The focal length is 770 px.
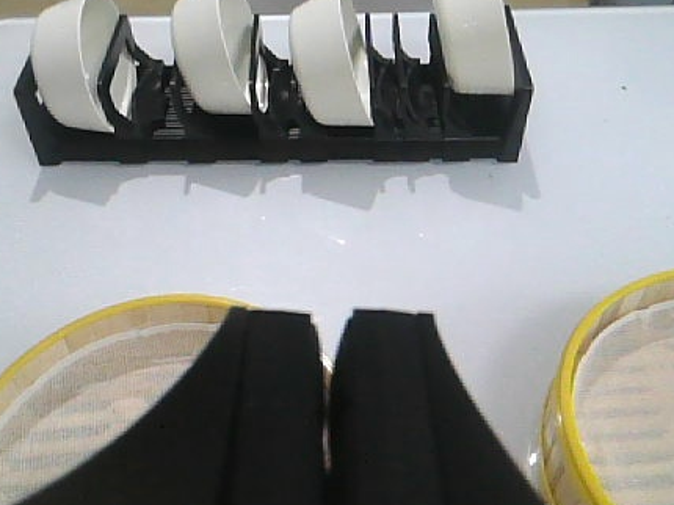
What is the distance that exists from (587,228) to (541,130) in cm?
11.4

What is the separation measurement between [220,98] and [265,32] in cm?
17.4

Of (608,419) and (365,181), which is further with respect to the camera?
(365,181)

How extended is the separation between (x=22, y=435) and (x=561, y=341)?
346mm

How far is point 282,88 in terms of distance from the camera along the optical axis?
0.66m

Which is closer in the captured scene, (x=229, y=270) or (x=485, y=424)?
(x=485, y=424)

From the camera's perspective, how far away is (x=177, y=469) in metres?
0.08

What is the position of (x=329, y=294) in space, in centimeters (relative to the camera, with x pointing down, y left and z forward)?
(3.0, 0.5, 55.7)

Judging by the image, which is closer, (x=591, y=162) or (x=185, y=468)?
(x=185, y=468)

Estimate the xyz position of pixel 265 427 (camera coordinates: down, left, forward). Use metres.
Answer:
(0.019, 0.008, 0.088)

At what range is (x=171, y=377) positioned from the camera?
1.605ft

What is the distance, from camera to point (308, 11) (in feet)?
1.92

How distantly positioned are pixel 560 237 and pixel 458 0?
0.20 metres

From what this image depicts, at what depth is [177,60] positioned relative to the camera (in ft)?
1.94

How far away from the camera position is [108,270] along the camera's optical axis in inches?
22.51

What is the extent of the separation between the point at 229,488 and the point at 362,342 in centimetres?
3.3

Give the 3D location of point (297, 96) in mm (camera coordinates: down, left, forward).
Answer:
(-133, 34, 648)

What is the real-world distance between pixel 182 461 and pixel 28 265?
540mm

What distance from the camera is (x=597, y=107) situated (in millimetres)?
688

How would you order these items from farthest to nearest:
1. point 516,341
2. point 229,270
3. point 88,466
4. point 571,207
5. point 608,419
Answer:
1. point 571,207
2. point 229,270
3. point 516,341
4. point 608,419
5. point 88,466

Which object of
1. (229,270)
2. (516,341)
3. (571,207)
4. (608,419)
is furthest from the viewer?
(571,207)

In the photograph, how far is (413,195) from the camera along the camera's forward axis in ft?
2.03

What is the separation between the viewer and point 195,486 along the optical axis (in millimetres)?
75
